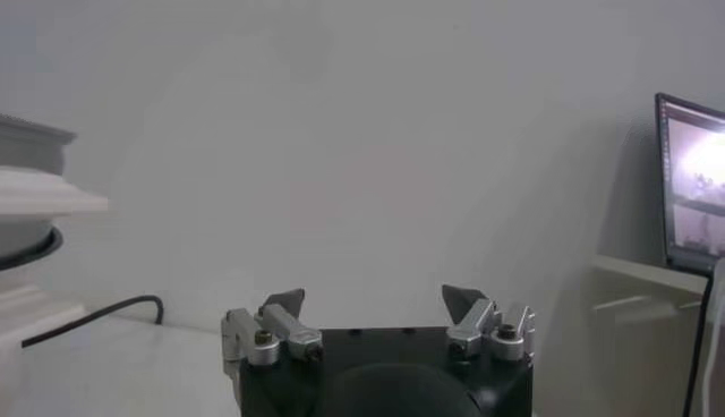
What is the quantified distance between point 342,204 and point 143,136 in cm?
27.2

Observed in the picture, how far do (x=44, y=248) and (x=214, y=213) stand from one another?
0.953 feet

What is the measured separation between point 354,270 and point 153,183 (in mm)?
290

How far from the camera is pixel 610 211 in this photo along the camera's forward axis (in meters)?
0.606

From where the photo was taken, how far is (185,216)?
48.9cm

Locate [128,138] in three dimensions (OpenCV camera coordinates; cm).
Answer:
(-30.3, -9.8, 47.3)

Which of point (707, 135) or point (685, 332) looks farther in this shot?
point (707, 135)

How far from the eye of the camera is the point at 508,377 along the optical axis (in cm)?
13.8

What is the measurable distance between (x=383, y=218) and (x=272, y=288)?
183 millimetres

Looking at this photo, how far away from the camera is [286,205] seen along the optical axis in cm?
51.1

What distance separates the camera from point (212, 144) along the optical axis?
1.605ft

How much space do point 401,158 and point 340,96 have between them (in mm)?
120

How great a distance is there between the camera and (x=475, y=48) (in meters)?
0.539

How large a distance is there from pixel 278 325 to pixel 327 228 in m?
0.360

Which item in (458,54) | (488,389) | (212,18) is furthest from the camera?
(458,54)

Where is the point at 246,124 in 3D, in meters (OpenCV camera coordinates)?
(-0.157, -0.121, 0.493)

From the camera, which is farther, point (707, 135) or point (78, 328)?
point (707, 135)

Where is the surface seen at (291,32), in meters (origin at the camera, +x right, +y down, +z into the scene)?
(-0.097, -0.241, 0.489)

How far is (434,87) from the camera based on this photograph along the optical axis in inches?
21.00

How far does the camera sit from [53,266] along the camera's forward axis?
1.539 feet

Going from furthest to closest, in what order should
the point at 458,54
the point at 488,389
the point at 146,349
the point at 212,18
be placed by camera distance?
the point at 458,54
the point at 212,18
the point at 146,349
the point at 488,389

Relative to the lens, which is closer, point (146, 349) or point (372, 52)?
point (146, 349)

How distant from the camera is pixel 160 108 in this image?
0.476m
